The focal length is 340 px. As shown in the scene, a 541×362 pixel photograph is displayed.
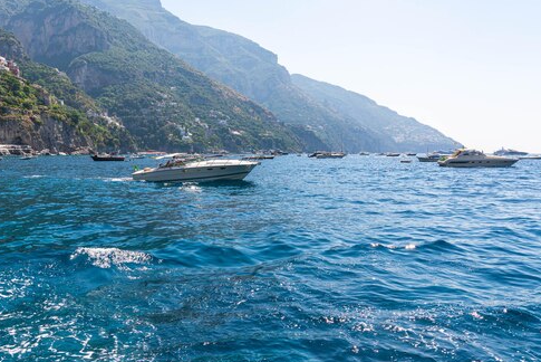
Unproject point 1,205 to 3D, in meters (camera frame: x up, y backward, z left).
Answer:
(-1.56, -20.67, 17.36)

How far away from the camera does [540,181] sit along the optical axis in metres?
47.4

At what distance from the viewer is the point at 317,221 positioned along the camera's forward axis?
1859 centimetres

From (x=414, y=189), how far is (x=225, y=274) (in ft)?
100

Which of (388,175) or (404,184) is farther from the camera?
(388,175)

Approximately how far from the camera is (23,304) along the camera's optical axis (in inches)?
293

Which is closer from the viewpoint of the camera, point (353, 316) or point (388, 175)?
point (353, 316)

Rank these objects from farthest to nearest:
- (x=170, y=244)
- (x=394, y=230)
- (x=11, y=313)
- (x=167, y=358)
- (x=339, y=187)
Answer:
(x=339, y=187), (x=394, y=230), (x=170, y=244), (x=11, y=313), (x=167, y=358)

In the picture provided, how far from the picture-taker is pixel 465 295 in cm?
903

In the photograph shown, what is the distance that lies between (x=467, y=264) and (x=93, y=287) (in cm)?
1163

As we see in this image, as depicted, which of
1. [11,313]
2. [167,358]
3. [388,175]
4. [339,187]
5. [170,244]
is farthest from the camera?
[388,175]

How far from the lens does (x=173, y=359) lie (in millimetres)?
5673

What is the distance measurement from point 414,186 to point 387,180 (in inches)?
310

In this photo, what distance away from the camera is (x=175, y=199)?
26.3 m

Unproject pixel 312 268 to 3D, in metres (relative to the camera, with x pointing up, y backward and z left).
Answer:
(-2.67, -10.65, -1.26)

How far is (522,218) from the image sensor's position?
21.2m

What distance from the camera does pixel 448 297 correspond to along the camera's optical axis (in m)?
8.79

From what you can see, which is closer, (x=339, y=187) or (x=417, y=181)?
(x=339, y=187)

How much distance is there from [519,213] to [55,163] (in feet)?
257

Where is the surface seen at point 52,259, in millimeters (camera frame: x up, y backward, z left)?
(-2540, -10563, 7037)

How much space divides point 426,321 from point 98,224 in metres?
14.9

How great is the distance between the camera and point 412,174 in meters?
58.1

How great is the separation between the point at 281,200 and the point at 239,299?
61.1 ft
